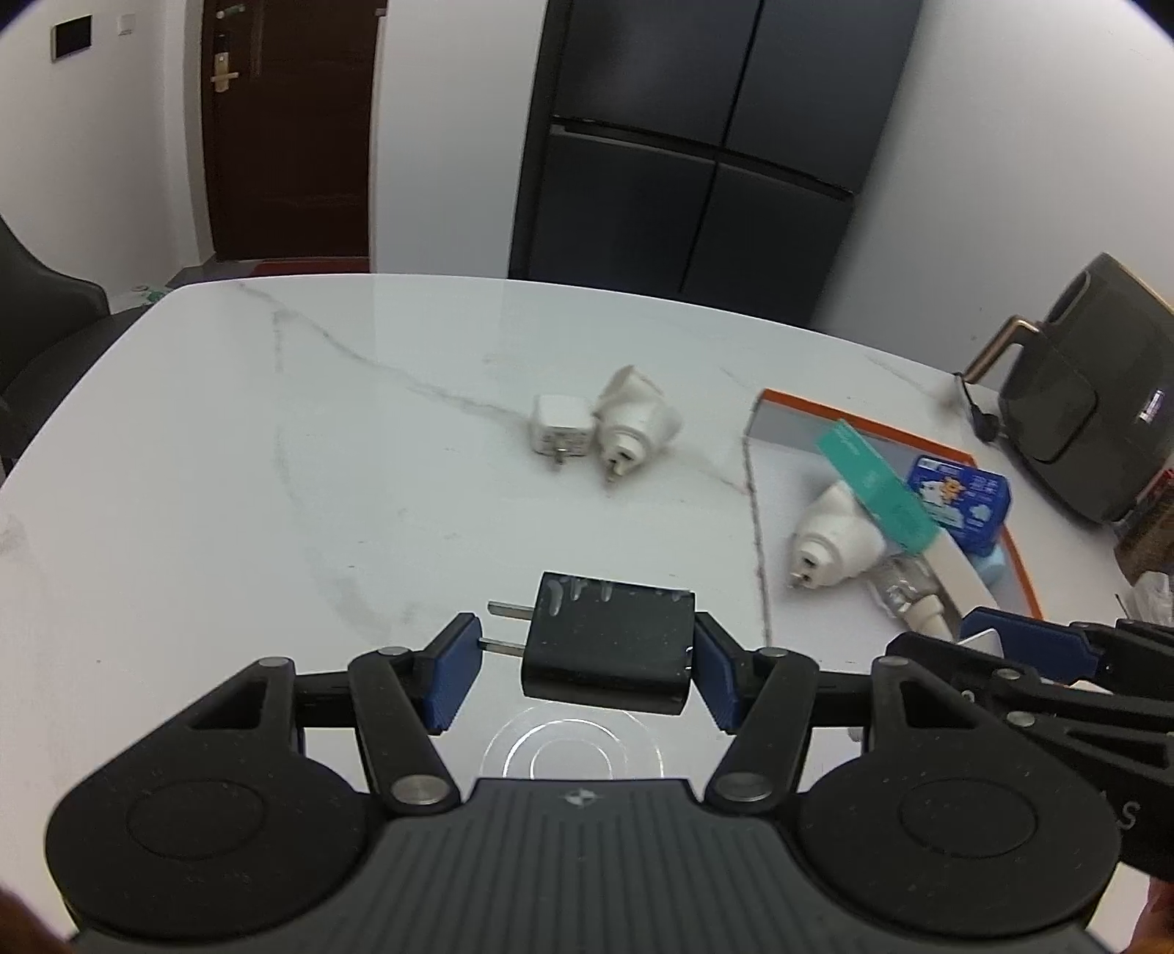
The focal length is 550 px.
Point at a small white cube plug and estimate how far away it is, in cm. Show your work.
Position in the image: (560, 430)
Edge pixels: (530, 428), (596, 428)
Size in pixels = 596 - 530 = 66 px
True size ≈ 4.5 cm
Depth = focal length × true size / size in pixels = 550 × 4.5 / 66 = 37.5 cm
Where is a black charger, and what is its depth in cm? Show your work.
Position in the image: (608, 649)
Edge pixels: (529, 633), (691, 655)
Size in pixels = √((691 - 529)² + (655 - 633)²) = 163 px
True size ≈ 4.2 cm
Depth = focal length × true size / size in pixels = 550 × 4.2 / 163 = 14.2 cm
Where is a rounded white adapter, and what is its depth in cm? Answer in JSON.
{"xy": [634, 418], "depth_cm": 36.2}
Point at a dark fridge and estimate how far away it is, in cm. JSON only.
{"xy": [704, 132], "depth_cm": 102.9}
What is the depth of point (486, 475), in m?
0.359
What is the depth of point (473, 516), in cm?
33.4
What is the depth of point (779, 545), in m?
0.360
